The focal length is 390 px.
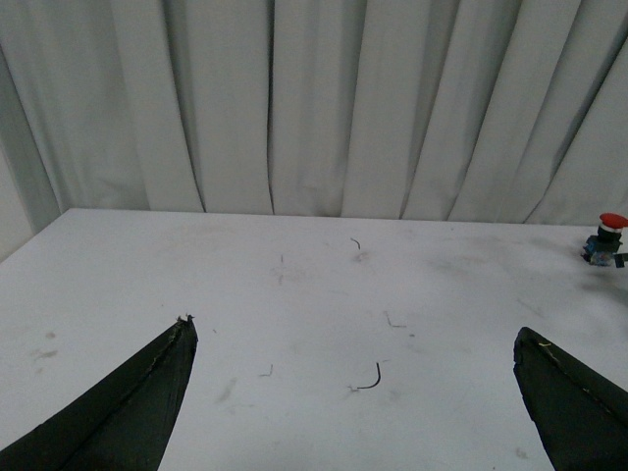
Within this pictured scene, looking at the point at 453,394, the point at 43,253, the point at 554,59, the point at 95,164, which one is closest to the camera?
the point at 453,394

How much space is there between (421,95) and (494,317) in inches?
12.87

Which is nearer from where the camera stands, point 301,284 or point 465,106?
point 301,284

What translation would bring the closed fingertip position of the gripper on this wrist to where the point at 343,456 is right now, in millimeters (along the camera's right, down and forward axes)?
(16, 162, 229)

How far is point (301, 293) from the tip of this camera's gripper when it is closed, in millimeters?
422

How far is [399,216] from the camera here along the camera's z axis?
0.70 m

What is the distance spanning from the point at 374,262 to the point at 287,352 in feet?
0.72

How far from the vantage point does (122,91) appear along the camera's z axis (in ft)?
1.91

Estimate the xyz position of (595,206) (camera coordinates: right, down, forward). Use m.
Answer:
(0.493, -0.061, 0.682)

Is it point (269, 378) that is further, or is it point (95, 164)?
point (95, 164)

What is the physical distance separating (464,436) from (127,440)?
356 millimetres

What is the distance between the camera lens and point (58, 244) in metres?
0.60

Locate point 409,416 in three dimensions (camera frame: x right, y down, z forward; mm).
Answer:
(89, 165, 366)

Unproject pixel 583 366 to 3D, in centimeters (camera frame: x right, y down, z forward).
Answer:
(5.8, 2.7, 8.3)

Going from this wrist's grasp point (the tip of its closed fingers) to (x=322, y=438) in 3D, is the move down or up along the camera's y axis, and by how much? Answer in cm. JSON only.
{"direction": "down", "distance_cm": 15.3}

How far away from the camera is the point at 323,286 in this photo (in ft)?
1.76

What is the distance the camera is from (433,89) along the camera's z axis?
56.8 cm

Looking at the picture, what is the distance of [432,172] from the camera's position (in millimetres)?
640

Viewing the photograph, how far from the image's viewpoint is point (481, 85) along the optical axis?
1.861 ft

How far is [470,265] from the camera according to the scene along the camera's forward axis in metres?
0.59

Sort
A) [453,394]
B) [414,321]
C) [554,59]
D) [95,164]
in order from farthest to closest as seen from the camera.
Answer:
[95,164] > [554,59] > [414,321] > [453,394]

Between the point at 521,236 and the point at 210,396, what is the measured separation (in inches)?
22.29

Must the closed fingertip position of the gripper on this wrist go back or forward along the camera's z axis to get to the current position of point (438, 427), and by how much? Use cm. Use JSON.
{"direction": "forward", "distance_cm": 25.7}

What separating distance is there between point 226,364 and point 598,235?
22.69 inches

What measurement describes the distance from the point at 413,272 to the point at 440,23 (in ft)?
1.12

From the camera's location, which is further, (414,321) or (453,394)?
(414,321)

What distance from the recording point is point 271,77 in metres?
0.56
